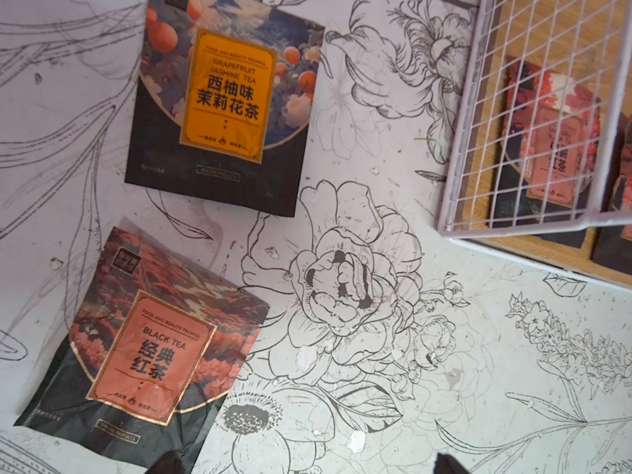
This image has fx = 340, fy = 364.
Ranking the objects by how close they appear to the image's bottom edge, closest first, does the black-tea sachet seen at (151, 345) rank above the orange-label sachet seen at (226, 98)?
yes
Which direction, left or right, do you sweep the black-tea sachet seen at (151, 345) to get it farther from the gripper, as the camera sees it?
left
